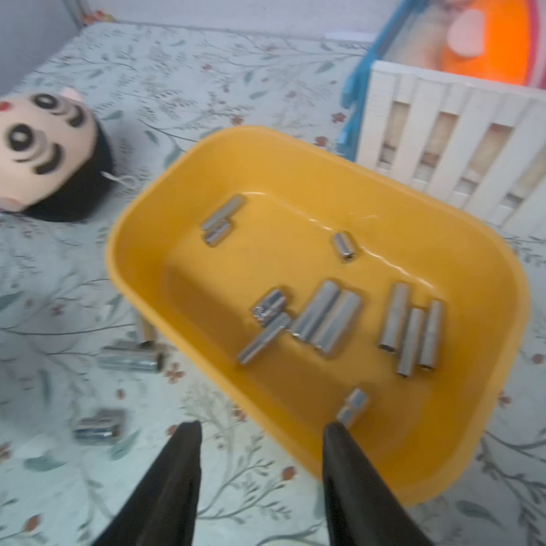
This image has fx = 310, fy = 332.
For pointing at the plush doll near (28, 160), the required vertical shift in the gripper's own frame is up.
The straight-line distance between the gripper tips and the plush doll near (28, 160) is 28.1 centimetres.
